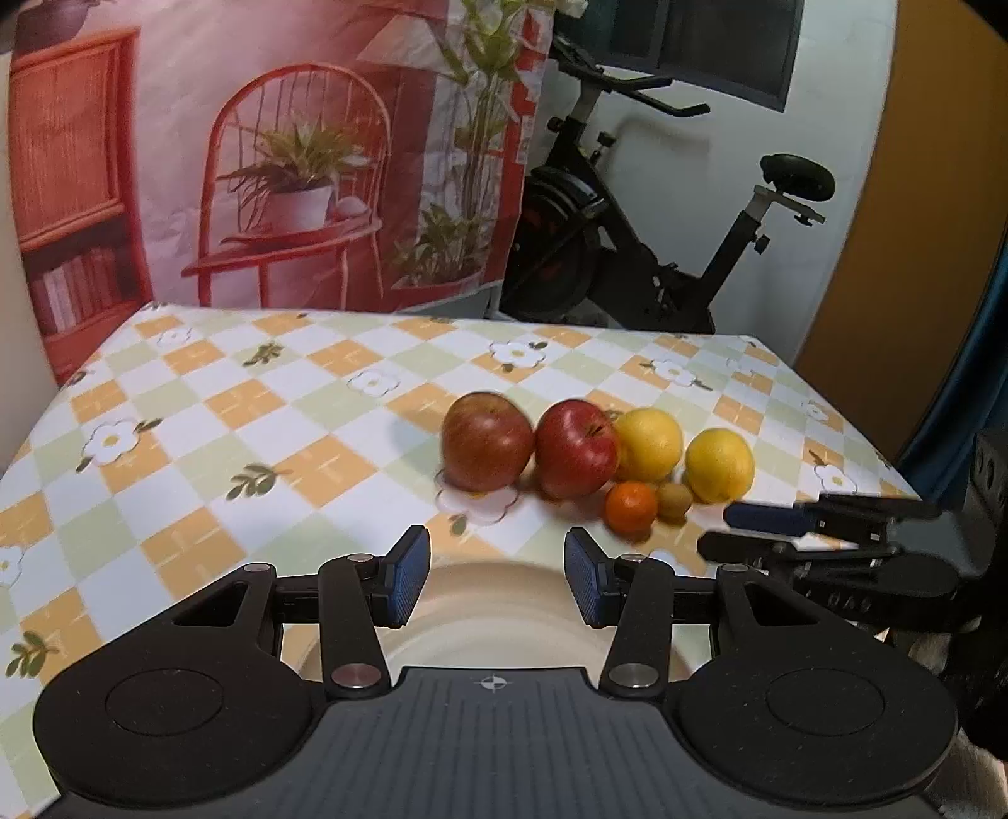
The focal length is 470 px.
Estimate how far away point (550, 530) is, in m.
0.295
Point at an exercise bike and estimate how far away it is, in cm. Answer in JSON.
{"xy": [561, 266], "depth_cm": 136.0}
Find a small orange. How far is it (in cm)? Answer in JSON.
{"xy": [631, 504], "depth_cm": 28.8}
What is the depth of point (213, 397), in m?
0.345
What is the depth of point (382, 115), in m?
0.773
